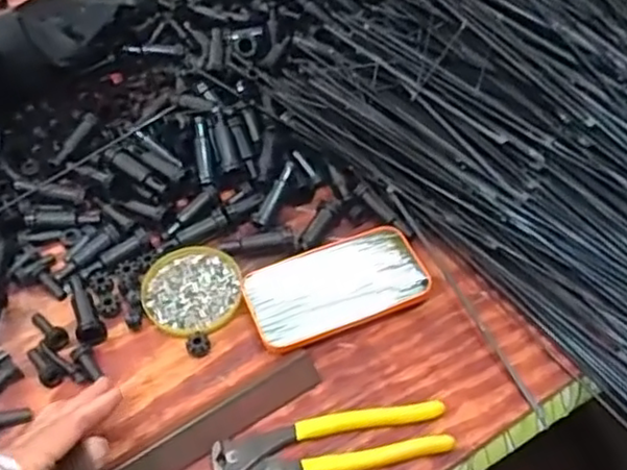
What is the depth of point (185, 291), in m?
0.577
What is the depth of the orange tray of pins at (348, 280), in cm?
56.4
